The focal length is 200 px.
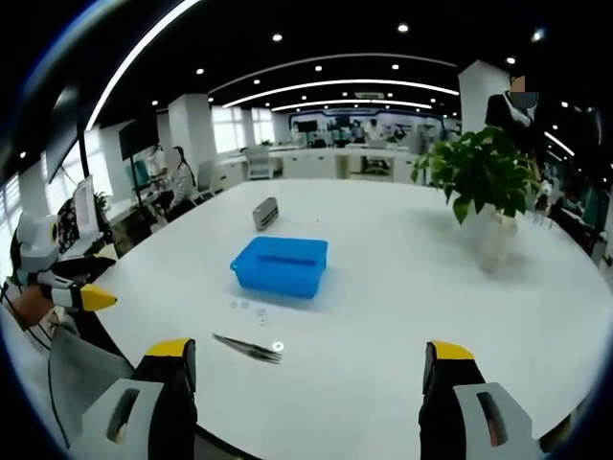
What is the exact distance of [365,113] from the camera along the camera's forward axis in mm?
4672

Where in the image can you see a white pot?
(490, 240)

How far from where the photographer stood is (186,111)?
269.7 centimetres

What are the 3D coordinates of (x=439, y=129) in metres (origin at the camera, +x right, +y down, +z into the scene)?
(3.334, -2.961, 3.738)

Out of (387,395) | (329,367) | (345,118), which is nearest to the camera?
(387,395)

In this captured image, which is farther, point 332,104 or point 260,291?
point 332,104

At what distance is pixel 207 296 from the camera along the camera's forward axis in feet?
1.193

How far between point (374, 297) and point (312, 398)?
203mm

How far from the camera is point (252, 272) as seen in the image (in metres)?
0.354

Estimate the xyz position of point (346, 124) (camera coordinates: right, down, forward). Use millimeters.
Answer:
(1040, -3349, 4784)

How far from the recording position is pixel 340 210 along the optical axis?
688 mm

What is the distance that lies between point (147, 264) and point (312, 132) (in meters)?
5.659

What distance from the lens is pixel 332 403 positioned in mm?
187

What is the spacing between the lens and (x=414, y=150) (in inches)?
105.91

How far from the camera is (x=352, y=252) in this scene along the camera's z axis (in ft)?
1.525

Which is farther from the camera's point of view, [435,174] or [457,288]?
[435,174]

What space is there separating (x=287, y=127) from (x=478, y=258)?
651.5 cm

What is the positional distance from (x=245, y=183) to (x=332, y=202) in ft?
2.375

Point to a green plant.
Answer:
[479, 172]
